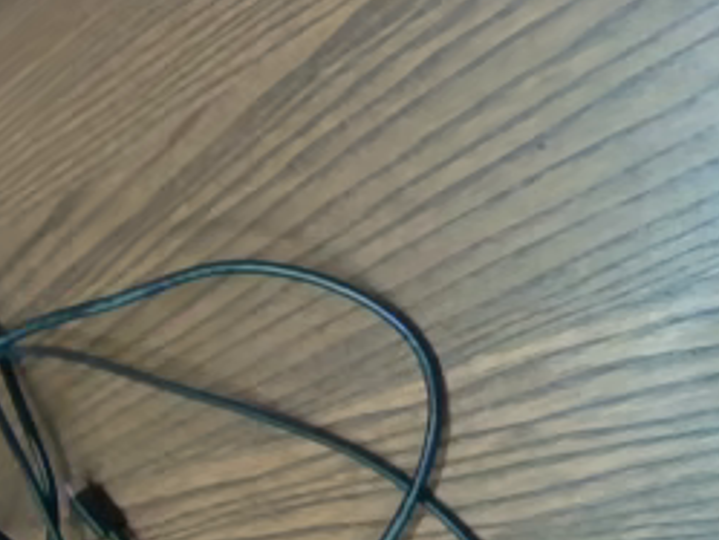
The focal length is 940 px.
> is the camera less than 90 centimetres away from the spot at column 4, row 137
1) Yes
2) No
1
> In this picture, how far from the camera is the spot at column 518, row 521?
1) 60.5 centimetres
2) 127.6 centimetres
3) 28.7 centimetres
3
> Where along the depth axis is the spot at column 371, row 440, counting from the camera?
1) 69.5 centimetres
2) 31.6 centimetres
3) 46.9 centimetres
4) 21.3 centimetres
2
